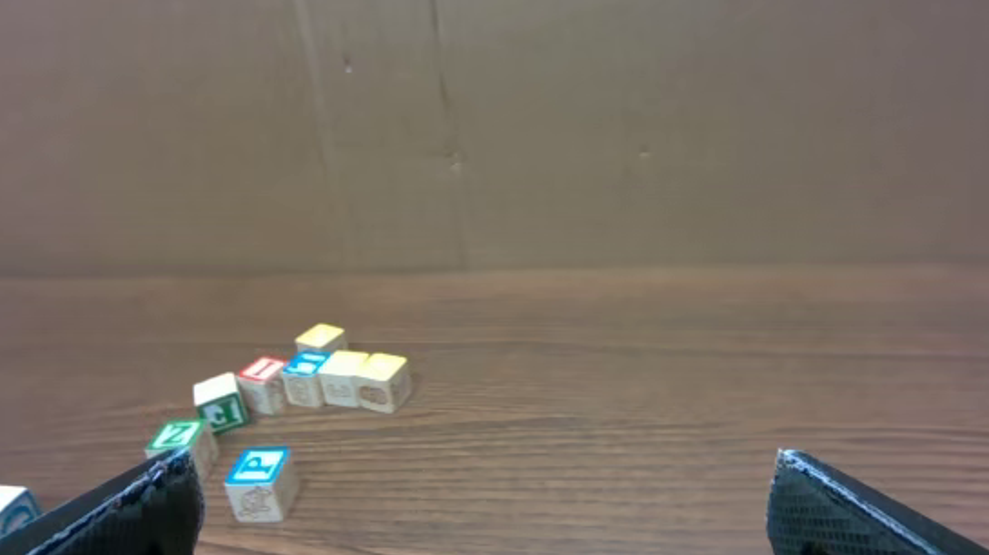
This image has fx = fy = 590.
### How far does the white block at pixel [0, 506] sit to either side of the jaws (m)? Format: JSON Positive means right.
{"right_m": -0.283}

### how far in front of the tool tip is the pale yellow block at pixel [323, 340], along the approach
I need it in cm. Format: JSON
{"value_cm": 34.5}

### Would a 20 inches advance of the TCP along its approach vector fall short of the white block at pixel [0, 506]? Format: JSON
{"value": false}

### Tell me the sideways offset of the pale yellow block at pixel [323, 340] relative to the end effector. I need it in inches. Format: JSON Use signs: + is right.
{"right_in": -5.2}

